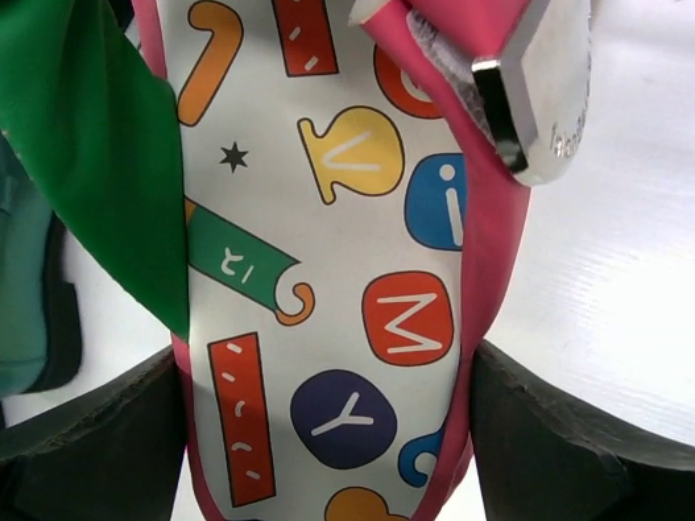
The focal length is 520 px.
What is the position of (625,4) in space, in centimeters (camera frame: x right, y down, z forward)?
(16.7, -15.3, 31.5)

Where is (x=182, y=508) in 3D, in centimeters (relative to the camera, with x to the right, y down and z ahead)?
(-12.6, 19.0, 38.8)

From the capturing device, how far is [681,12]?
0.307m

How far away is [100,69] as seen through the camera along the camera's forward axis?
89 millimetres

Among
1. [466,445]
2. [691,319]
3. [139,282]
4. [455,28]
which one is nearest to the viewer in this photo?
[455,28]

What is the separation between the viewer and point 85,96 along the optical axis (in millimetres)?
88

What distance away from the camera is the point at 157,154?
0.341 ft

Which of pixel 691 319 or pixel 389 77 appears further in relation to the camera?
pixel 691 319

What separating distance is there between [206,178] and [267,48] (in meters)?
0.029

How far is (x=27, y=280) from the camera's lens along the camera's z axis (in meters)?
0.385

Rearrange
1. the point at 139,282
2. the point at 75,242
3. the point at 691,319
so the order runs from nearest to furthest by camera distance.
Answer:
the point at 139,282, the point at 691,319, the point at 75,242

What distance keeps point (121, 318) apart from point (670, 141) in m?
0.401

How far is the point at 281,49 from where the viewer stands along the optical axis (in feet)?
0.354

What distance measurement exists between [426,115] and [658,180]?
0.849 ft

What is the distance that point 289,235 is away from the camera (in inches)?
4.42

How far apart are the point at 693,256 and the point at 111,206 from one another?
31.4 centimetres

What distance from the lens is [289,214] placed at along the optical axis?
11.2cm

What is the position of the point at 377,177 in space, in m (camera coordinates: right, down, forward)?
(0.006, -0.017, 0.110)

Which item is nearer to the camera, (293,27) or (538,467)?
(538,467)

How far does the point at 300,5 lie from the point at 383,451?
0.099 metres

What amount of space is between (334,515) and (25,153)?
0.102 m

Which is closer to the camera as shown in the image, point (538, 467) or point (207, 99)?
point (538, 467)

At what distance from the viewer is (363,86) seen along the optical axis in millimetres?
108
